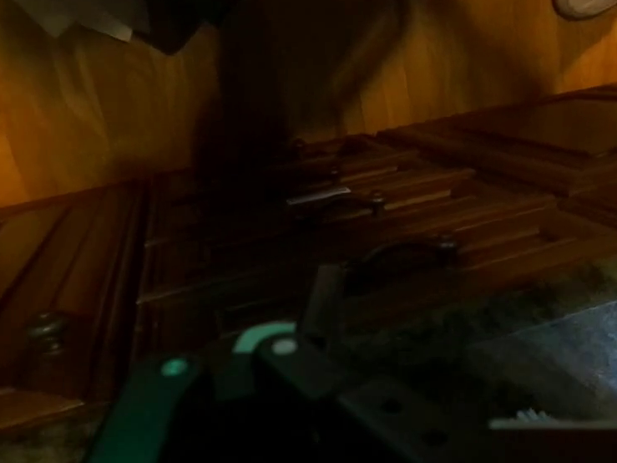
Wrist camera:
does the camera sit more than 200 centimeters from the surface at 504,176
No
how far away is the surface at 166,30 from the camera in this shot
114.6 centimeters
depth of the surface at 53,443
29.2 centimeters
Could you tell me how far apart the surface at 504,176 and the surface at 549,65 really are?
82.6 centimeters
Which is nearest the camera out of the surface at 549,65 and the surface at 118,10?
The surface at 118,10
is the surface at 349,95 closer than 60 centimeters to the camera
No
What's the camera depth reading for the surface at 290,115?
123.1 centimeters
